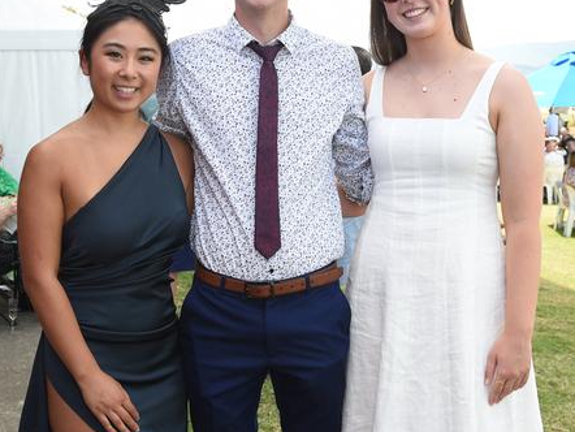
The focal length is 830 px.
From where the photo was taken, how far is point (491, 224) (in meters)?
2.69

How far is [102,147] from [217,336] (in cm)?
69

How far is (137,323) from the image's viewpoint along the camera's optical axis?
2.52m

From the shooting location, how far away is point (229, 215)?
2.64 m

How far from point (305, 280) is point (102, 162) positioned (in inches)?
28.9

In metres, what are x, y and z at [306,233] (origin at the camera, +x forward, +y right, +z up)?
(2.66, 0.06, -0.06)

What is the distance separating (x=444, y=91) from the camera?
2.69m

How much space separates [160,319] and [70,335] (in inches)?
12.0

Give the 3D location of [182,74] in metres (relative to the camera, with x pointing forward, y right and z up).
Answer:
(2.75, -0.35, 0.47)

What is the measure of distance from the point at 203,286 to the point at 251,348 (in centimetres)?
25

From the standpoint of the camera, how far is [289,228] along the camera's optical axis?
104 inches

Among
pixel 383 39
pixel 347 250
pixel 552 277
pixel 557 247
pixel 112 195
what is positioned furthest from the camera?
pixel 557 247

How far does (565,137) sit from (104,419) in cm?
2210

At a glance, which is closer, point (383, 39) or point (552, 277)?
point (383, 39)

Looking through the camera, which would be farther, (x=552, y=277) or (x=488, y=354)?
(x=552, y=277)

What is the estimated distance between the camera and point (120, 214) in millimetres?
2420

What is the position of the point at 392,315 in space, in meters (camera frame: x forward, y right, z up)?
(2.71, 0.34, -0.32)

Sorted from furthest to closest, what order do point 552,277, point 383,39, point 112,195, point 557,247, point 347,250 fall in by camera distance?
point 557,247
point 552,277
point 347,250
point 383,39
point 112,195

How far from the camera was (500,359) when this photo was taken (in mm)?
2628

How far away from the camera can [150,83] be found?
2.53 metres

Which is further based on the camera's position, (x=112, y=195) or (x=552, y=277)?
(x=552, y=277)

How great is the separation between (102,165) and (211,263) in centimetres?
48

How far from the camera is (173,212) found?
2533 mm
